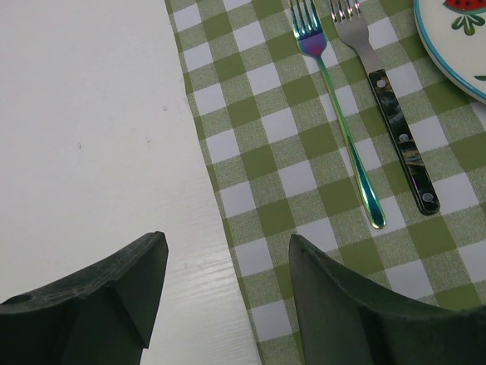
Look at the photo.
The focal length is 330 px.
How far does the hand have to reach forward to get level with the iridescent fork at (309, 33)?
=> 21 cm.
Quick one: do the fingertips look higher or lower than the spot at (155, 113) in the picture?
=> Lower.
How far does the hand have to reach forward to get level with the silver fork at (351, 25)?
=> 21 cm.
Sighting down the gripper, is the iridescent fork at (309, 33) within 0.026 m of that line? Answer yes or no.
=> No.
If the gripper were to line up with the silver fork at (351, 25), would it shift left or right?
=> Right.
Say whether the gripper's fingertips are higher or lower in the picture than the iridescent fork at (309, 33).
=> Lower.
